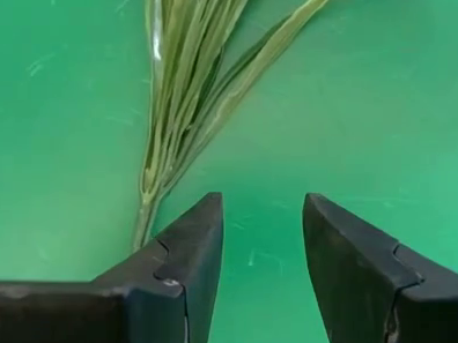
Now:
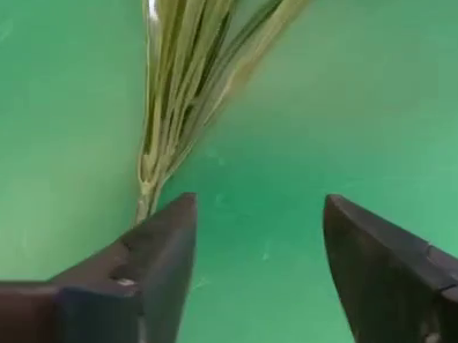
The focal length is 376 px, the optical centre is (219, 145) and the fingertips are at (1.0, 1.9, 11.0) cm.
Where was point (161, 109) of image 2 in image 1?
[161, 132]
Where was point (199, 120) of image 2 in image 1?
[193, 143]
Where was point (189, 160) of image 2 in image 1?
[184, 177]
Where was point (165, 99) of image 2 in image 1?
[165, 124]
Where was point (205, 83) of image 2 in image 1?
[199, 112]
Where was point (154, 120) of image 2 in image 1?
[155, 141]
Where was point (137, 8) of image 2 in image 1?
[143, 52]
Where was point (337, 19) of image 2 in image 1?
[311, 62]
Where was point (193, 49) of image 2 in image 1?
[190, 81]
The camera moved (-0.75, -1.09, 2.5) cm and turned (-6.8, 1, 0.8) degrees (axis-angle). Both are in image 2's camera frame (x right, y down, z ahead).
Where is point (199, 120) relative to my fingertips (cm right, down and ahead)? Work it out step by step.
Same point in image 1: (193, 143)
Lens distortion: small
With the camera's turn undone = (193, 143) rotated by (6.8, -1, -0.8) degrees = (186, 99)
Shift in y = 99 - 120 = -21 px
Pixels from centre = 99 - 145 = -46 px
Depth = (focal length × move down - pixels from centre × move ahead) / shift = (376 × (-1.09) - (-46) × 2.5) / (-21) = (-409.84 - (-115)) / (-21) = -294.84 / (-21) = 14.0 cm
Right of the camera = (x - centre x) × depth / focal length = (199 - 219) × 14.0 / 376 = -0.7 cm
Down from the camera = (y - centre y) × depth / focal length = (120 - 145) × 14.0 / 376 = -0.9 cm
Offset = (right, down, depth) - fingertips = (-0.7, -0.9, 14.0) - (1.0, 1.9, 11.0) = (-1.7, -2.8, 3.0) cm
Is that point where the fingertips would close? no
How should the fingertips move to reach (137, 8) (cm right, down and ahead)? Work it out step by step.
Same point in image 1: (143, 52)
Lens distortion: small
With the camera's turn undone = (143, 52) rotated by (6.8, -1, -0.8) degrees = (131, 4)
Shift in x = 131 - 137 = -6 px, too small to triangulate
Depth by eye ≈ 14.8 cm
Right of the camera = (x - centre x) × depth / focal length = (137 - 219) × 14.8 / 376 = -3.2 cm
Down from the camera = (y - centre y) × depth / focal length = (8 - 145) × 14.8 / 376 = -5.4 cm
Offset = (right, down, depth) - fingertips = (-3.2, -5.4, 14.8) - (1.0, 1.9, 11.0) = (-4.2, -7.3, 3.8) cm
Is that point where the fingertips would close? no
